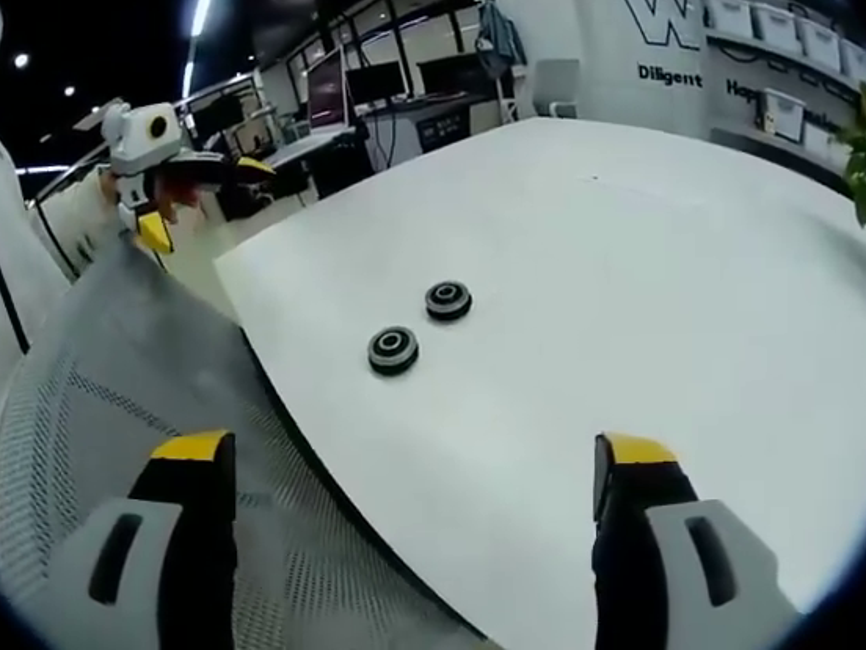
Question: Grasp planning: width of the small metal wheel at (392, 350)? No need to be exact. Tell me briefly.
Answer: Measured across, the small metal wheel at (392, 350) comes to 4 centimetres.

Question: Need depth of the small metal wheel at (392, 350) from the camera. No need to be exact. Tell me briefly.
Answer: The small metal wheel at (392, 350) sits 27 centimetres from the camera.

